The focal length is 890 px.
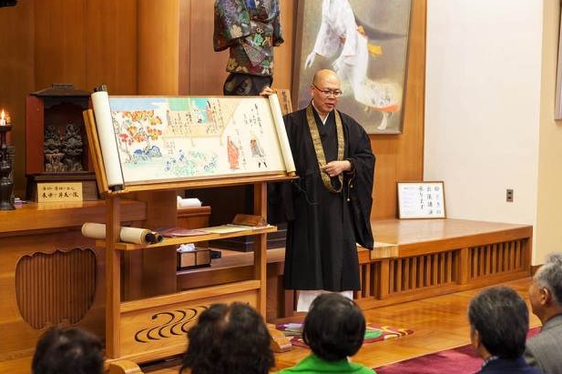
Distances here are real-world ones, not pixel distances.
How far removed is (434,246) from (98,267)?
9.09 ft

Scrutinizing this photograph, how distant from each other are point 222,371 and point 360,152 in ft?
10.4

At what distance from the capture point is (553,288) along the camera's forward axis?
2.83m

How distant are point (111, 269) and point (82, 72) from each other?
195 centimetres

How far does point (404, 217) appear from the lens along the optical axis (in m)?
7.63

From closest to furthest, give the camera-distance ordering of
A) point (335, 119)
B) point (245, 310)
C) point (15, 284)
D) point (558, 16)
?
point (245, 310), point (15, 284), point (335, 119), point (558, 16)

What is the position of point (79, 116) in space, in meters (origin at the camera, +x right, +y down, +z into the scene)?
(-1.11, -0.39, 4.89)

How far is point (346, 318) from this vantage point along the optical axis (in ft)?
7.33

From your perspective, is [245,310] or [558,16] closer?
[245,310]

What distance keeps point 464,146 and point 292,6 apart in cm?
208

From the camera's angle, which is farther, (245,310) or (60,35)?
(60,35)

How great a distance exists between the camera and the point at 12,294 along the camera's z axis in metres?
4.12

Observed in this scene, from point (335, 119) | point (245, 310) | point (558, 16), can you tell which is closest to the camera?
point (245, 310)

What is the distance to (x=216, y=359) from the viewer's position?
2.00 metres

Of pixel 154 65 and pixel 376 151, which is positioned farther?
pixel 376 151

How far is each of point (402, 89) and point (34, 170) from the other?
12.9 ft

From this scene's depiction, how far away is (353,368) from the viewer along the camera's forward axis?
2.30 meters

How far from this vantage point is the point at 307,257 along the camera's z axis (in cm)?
492

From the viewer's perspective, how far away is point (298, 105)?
21.9 ft

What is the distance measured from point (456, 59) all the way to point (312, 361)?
5.85 meters

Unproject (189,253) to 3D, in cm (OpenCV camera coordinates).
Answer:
(-49, 35, 473)

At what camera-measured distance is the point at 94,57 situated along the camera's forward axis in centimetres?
555

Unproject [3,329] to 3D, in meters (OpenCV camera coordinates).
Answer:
(-1.28, 0.66, 4.10)
